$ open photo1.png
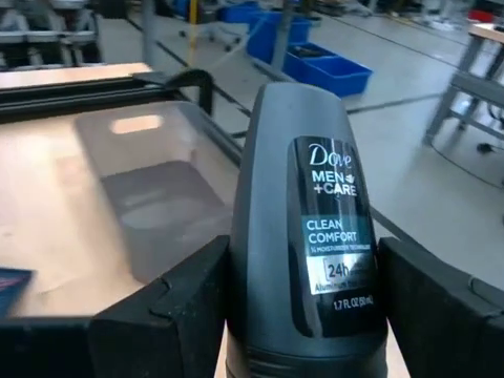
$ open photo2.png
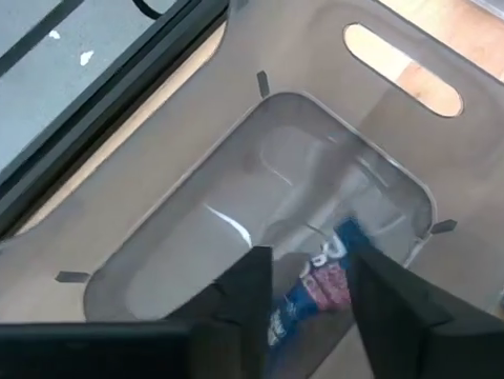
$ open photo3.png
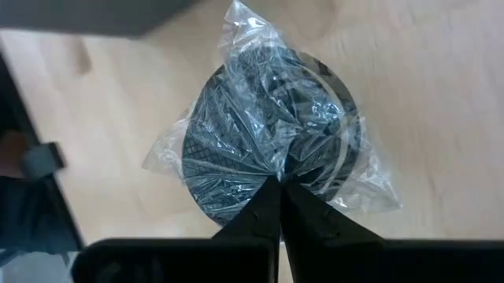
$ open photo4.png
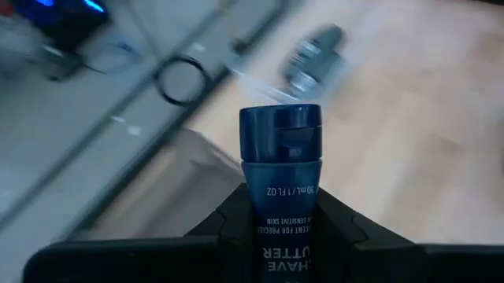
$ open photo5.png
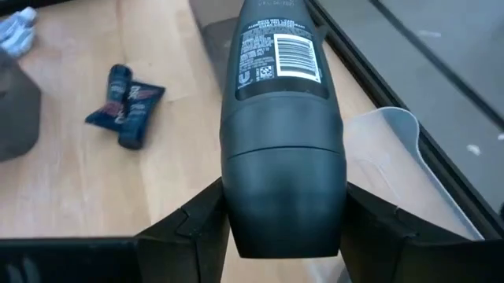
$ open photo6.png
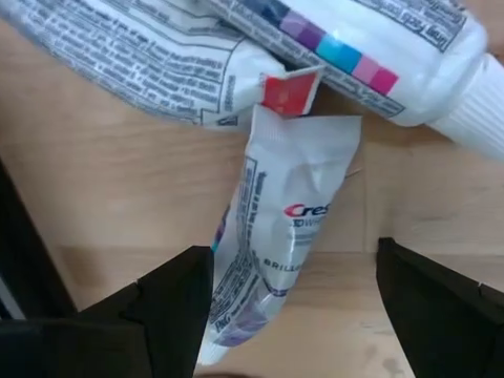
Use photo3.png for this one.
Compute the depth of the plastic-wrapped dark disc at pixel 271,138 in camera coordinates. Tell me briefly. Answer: Roughly 110 millimeters from the viewpoint.
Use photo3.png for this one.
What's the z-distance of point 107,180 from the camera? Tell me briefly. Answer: 216 millimeters.
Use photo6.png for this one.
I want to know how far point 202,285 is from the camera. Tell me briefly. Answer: 89 millimeters from the camera.
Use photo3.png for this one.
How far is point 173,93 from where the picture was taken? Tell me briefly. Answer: Somewhere near 173 millimeters.
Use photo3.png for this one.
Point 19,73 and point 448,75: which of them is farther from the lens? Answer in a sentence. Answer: It's point 19,73.
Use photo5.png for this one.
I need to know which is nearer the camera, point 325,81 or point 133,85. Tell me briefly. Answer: point 325,81
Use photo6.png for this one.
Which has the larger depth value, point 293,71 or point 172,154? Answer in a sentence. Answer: Point 172,154 is more distant.
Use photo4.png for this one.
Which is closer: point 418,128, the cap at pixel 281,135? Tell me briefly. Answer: The cap at pixel 281,135, by the look of it.
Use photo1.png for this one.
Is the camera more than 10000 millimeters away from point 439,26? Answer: No
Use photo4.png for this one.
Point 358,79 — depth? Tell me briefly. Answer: Estimated at 408 millimeters.
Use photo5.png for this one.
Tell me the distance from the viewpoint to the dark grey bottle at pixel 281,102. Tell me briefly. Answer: Somewhere near 85 millimeters.
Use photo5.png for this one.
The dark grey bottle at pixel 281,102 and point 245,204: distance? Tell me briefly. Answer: Around 35 millimeters, point to point.
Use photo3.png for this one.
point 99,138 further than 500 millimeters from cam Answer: No
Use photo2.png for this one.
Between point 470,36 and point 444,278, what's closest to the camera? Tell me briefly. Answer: Point 444,278, by the look of it.
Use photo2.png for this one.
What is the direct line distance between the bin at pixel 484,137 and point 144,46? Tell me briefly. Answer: Close to 210 millimeters.
